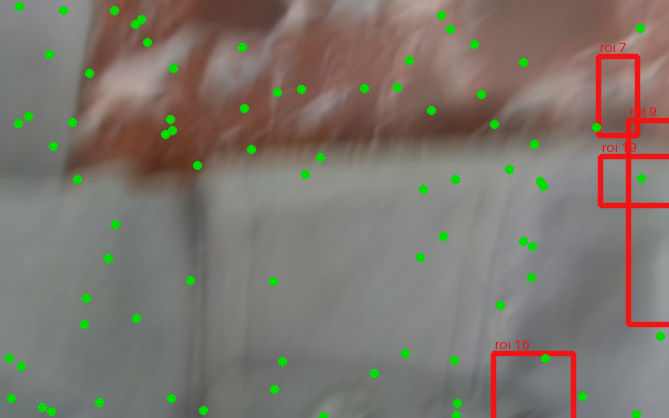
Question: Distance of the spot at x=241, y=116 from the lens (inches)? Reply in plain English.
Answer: From where the picture was taken, the spot at x=241, y=116 is about 3.3 inches away.

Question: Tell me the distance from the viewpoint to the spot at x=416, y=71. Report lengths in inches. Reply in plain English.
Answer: The distance between the lens and the spot at x=416, y=71 is 3.6 inches.

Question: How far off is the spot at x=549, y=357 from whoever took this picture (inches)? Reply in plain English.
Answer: The camera sees the spot at x=549, y=357 at a depth of 4.1 inches.

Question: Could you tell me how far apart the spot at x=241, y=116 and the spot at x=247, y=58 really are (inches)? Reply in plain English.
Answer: The vector from the spot at x=241, y=116 to the spot at x=247, y=58 has a length of 0.3 inches.

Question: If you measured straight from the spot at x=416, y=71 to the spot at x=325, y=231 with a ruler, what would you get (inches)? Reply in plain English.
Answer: Going straight from the spot at x=416, y=71 to the spot at x=325, y=231 covers 1.2 inches.

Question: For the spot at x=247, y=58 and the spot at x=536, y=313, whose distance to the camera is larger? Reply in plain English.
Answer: Of the two, the spot at x=247, y=58 and the spot at x=536, y=313, the farther is the spot at x=536, y=313.

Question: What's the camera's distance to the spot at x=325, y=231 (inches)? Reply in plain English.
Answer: In this image, the depth of the spot at x=325, y=231 is roughly 3.4 inches.

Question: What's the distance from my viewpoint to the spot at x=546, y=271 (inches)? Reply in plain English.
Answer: The spot at x=546, y=271 has a depth from the camera of 4.0 inches.

